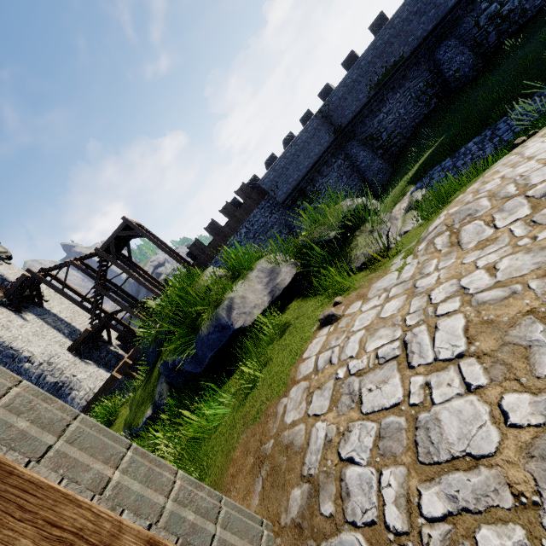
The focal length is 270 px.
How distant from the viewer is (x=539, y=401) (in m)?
1.21

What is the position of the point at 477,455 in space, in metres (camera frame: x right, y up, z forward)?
(0.93, -0.83, 1.25)

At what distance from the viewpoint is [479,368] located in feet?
4.95

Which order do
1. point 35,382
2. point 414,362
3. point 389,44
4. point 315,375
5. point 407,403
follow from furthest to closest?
point 389,44 > point 35,382 > point 315,375 > point 414,362 > point 407,403

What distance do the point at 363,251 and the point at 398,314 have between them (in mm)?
2479

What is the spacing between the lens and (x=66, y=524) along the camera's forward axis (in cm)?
121

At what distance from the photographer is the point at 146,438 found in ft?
17.7

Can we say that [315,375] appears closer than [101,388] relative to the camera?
Yes

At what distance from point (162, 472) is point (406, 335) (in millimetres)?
1917

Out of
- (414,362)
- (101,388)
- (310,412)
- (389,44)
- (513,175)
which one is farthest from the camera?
(389,44)

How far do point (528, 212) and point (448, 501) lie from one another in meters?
2.40

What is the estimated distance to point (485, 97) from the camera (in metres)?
14.5

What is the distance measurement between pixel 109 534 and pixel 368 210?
17.6 feet

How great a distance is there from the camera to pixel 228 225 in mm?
22625

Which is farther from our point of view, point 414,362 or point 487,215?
point 487,215

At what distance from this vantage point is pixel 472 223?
291 centimetres

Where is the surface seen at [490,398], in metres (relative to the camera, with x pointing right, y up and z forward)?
(1.09, -0.63, 1.36)

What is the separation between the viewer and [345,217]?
5.25 m

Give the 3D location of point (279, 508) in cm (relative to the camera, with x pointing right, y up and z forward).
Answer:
(5, -170, 197)

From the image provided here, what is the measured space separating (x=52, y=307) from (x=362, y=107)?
1204 inches

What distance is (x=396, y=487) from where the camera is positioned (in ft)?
4.70

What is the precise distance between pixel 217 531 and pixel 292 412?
1079 mm

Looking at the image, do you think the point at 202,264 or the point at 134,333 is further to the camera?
the point at 134,333
